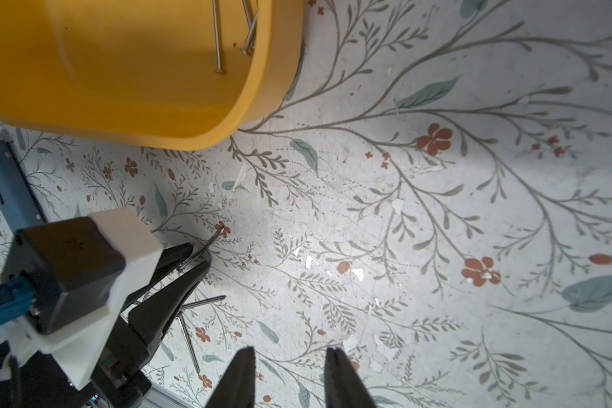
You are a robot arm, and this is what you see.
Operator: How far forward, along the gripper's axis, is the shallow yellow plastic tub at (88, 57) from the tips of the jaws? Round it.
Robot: 19 centimeters
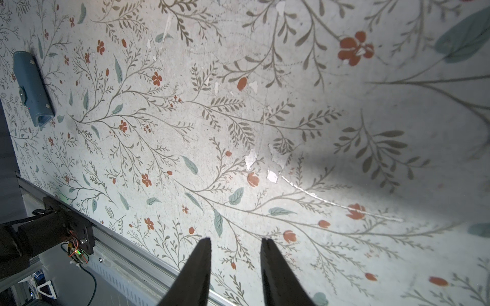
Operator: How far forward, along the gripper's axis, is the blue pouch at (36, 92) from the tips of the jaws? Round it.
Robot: 24 centimeters
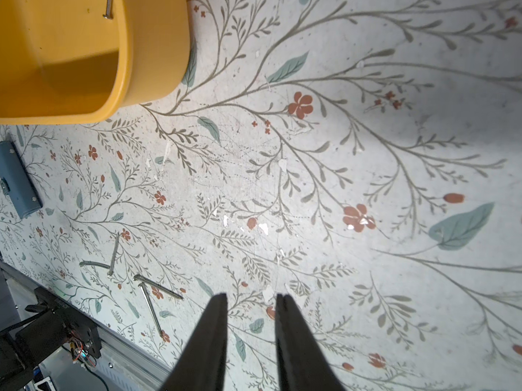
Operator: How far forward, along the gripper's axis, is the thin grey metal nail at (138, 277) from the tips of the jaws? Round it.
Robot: 15 centimeters
